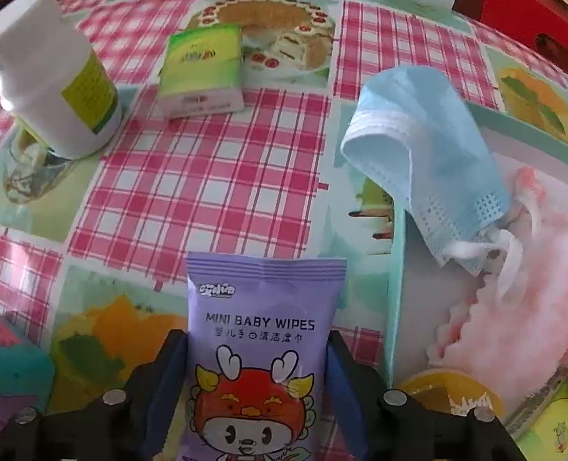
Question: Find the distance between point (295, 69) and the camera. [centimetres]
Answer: 14.7 cm.

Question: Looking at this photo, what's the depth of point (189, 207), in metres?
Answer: 0.119 m.

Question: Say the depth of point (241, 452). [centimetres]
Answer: 9.0 cm.

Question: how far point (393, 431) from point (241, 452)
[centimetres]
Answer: 5.7 cm.

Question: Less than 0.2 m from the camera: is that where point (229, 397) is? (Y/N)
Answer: Y.

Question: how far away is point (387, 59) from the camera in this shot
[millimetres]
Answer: 152 mm.

